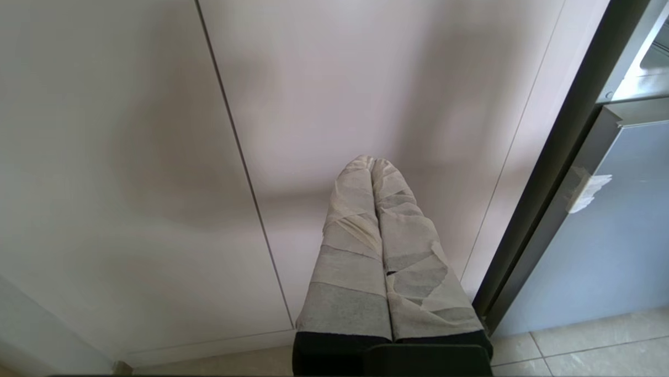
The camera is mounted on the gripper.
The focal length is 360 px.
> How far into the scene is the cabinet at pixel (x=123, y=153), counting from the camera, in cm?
53.8 cm
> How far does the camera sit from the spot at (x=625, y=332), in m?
1.164 m
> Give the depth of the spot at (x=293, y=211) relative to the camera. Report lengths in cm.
68.7 cm
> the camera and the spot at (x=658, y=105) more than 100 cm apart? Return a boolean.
false
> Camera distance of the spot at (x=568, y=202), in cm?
67.7 cm
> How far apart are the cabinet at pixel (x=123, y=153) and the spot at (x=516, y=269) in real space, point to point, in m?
0.875 m
